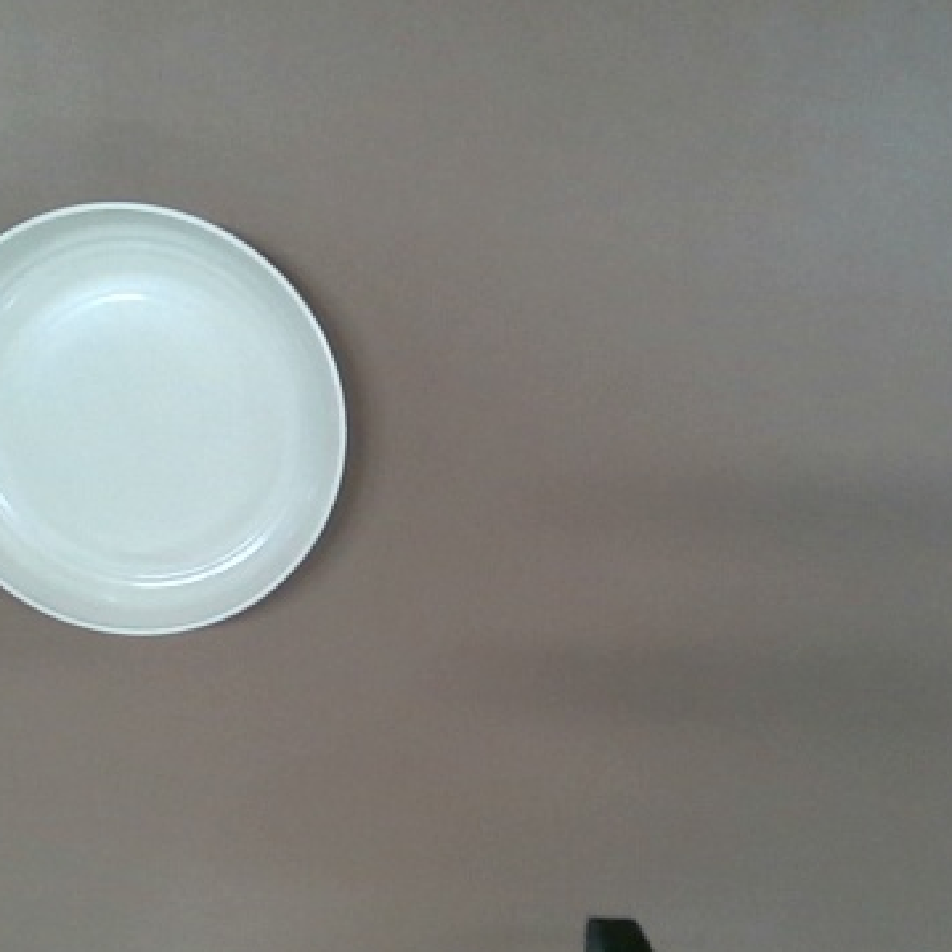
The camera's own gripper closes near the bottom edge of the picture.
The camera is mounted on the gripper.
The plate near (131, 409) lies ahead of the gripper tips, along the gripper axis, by 33.4 centimetres.
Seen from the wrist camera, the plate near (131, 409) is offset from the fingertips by 9.4 centimetres to the left.
